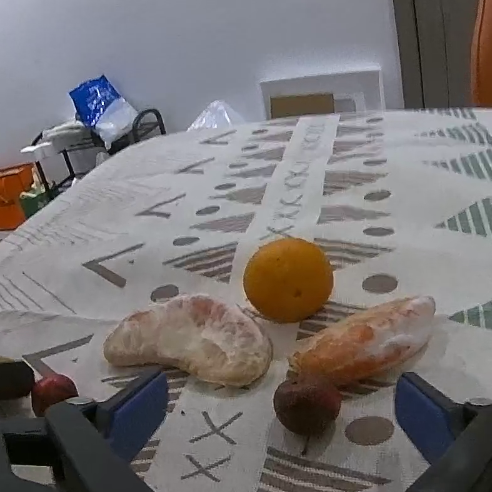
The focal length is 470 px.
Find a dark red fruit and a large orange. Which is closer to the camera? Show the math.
Dark red fruit: pixel (49, 390), depth ≈ 19.4 cm
Large orange: pixel (289, 274), depth ≈ 22.4 cm
Comparison: 19.4 < 22.4
Answer: dark red fruit
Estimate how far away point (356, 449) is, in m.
0.17
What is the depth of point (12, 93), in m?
2.01
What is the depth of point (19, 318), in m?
0.28
